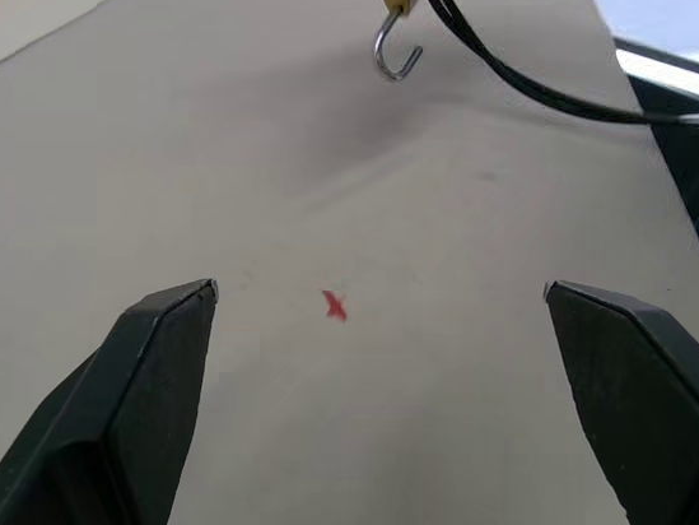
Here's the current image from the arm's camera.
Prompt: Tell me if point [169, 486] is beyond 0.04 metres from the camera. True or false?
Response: true

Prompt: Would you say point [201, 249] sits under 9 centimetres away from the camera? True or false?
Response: false

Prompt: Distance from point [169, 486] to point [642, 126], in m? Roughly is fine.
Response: 0.35 metres

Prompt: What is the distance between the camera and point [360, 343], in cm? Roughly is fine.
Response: 17 centimetres

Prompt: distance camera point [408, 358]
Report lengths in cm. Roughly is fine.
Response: 17 centimetres

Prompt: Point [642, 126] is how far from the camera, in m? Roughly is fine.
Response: 0.32 metres

